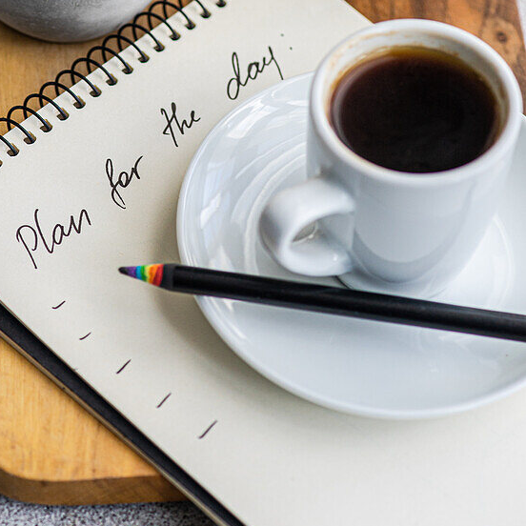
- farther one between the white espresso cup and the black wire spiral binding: The black wire spiral binding
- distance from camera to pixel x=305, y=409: 455 mm
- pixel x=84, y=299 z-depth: 475 mm
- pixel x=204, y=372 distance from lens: 461 mm
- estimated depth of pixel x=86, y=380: 462 mm
